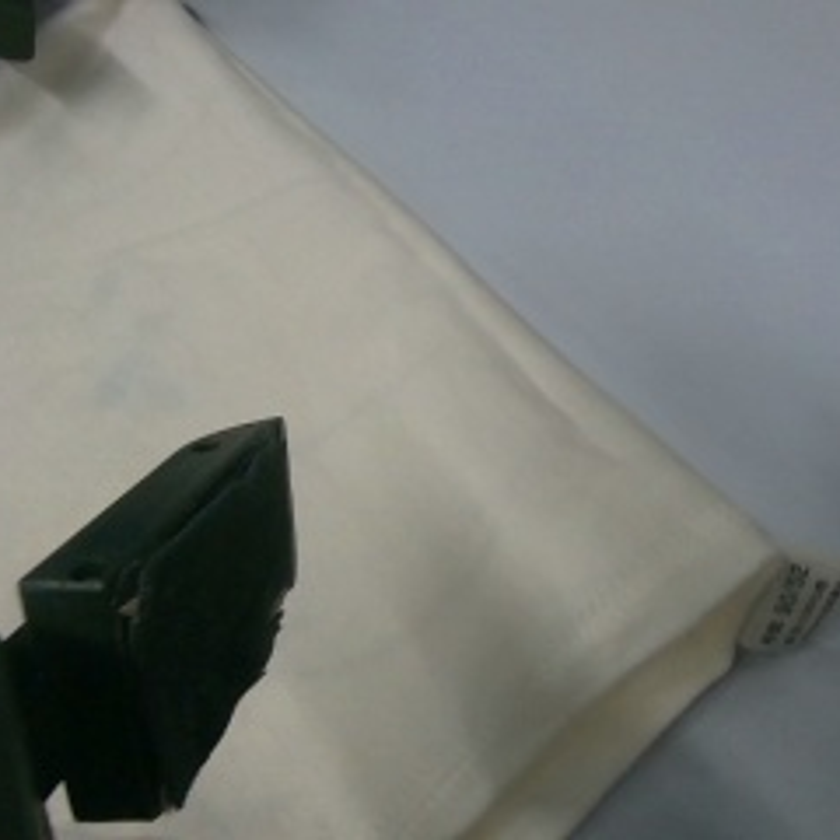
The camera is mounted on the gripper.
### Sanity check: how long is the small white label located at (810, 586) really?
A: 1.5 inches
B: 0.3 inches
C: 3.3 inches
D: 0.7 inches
D

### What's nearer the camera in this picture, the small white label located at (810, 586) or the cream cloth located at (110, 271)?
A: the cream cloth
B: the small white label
B

